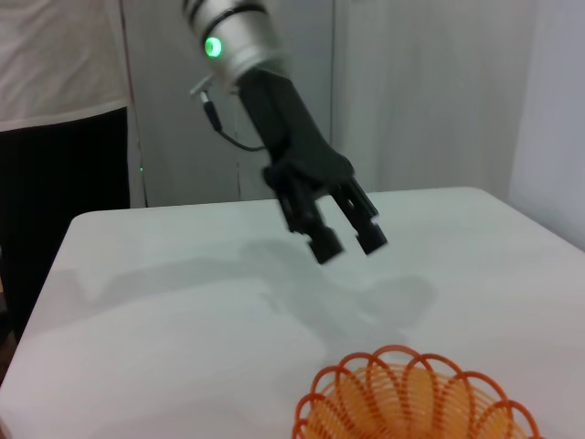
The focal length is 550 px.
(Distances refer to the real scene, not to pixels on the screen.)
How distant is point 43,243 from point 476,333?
854 mm

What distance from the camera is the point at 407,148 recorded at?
1.181 meters

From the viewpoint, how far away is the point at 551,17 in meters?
0.718

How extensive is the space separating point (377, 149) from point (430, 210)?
0.603 metres

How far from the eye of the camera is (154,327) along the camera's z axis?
514 mm

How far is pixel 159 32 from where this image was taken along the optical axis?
1.459m

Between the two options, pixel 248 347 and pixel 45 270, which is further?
pixel 45 270

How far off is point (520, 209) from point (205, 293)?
0.498 meters

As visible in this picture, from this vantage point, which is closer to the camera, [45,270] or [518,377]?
[518,377]

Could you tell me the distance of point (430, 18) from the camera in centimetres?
102.3

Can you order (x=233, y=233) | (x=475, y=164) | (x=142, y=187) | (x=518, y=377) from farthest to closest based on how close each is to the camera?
1. (x=142, y=187)
2. (x=475, y=164)
3. (x=233, y=233)
4. (x=518, y=377)

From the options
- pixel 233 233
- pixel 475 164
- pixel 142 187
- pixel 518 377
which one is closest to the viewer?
pixel 518 377

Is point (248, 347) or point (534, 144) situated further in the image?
point (534, 144)

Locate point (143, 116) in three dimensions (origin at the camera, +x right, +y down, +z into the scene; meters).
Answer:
(-0.433, -0.292, 1.556)

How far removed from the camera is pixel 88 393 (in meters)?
0.433

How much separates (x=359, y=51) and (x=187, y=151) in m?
0.579

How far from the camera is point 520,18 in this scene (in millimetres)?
780

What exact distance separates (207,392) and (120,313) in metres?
0.149

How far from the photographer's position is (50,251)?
1.073m

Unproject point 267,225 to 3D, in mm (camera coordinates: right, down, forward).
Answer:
(-41, 6, 718)

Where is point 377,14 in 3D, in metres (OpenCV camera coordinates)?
(0.176, -0.464, 1.251)

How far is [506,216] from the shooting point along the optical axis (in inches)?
29.61

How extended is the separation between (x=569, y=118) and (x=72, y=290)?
61.7 cm
